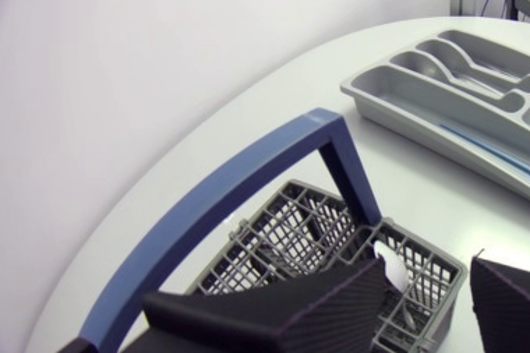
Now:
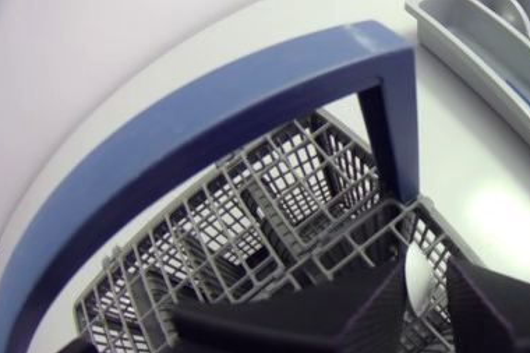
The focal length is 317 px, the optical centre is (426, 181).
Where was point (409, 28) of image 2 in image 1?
[349, 106]
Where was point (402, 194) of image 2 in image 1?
[370, 220]
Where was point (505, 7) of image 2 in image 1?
[424, 63]
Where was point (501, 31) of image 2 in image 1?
[424, 85]
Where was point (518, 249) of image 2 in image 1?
[488, 254]
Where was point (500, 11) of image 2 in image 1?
[420, 69]
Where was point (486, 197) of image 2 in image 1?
[449, 222]
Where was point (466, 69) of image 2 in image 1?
[404, 126]
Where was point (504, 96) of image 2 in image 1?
[439, 138]
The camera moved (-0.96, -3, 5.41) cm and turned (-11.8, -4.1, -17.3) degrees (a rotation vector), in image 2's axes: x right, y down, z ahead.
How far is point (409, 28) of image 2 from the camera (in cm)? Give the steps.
Match in image 1: (349, 106)
Lens distortion: too large to triangulate
Depth by eye ~ 40.4 cm
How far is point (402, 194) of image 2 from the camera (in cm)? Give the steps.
Match in image 1: (370, 220)
Lens distortion: small
Corrected for the turn = (370, 220) rotated by (11.8, 4.1, 17.3) degrees = (394, 140)
Disparity in y = 140 - 194 = -54 px
Pixels from centre = 140 - 181 = -41 px
Depth = (focal length * move down - pixels from centre * move ahead) / disparity = (317 * (-3) - (-41) * 5.41) / (-54) = (-951 - (-221.81)) / (-54) = -729.19 / (-54) = 13.5 cm
